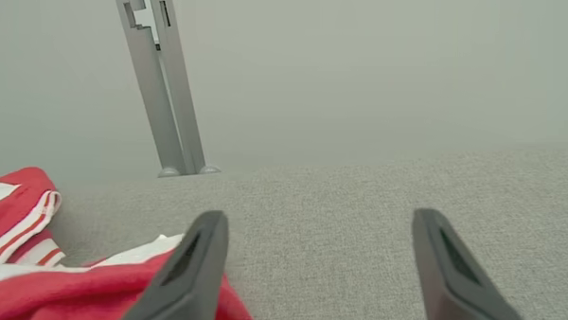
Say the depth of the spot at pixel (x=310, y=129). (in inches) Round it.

Roughly 30 inches.

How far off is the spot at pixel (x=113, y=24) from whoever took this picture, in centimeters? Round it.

I'd estimate 70 centimeters.

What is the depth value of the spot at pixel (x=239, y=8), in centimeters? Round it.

Close to 68 centimeters.

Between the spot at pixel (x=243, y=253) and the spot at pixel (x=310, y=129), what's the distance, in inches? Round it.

I get 18 inches.

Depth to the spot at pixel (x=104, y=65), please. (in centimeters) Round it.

Somewhere near 73 centimeters.

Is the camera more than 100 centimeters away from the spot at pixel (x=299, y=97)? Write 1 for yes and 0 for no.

0

